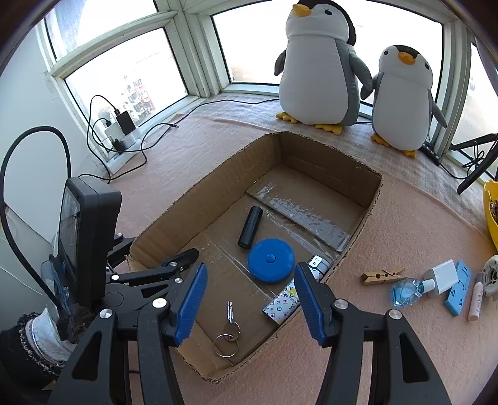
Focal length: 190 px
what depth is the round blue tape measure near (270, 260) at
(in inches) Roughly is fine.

Somewhere near 8 inches.

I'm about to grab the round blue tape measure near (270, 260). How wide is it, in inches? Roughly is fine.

I'd put it at 2 inches.

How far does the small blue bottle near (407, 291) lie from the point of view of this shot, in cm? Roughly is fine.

About 14 centimeters from the camera.

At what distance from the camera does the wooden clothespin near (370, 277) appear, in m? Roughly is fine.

I'd say 0.17 meters.

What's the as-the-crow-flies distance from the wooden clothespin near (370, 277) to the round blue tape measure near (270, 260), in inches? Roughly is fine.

They're about 4 inches apart.

